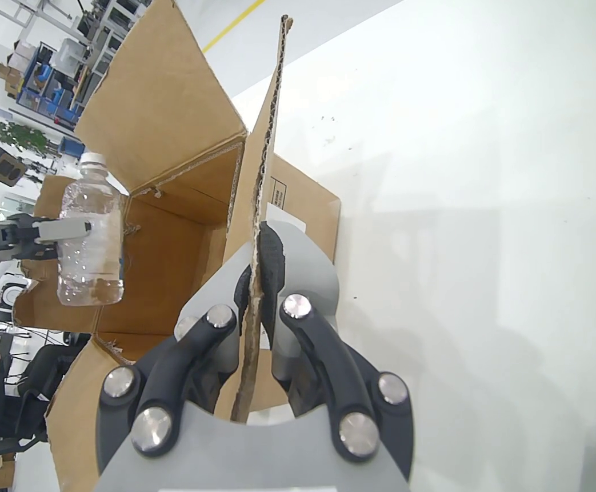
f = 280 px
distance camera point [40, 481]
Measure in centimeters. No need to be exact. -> 241
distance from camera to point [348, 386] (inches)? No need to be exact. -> 3
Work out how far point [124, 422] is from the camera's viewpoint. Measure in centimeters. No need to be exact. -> 6
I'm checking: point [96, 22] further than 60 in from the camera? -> Yes
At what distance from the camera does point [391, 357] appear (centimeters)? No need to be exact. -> 27
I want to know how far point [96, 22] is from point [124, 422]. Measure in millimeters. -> 5990
